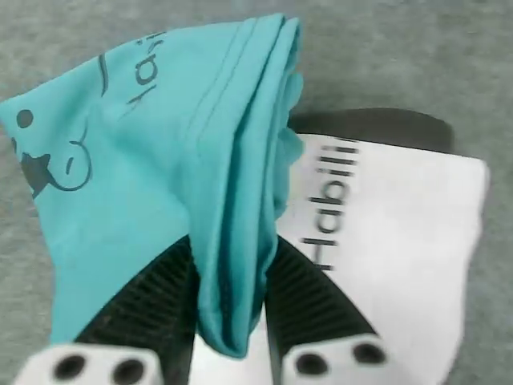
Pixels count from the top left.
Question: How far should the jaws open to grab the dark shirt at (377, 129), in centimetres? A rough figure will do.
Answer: About 2 centimetres.

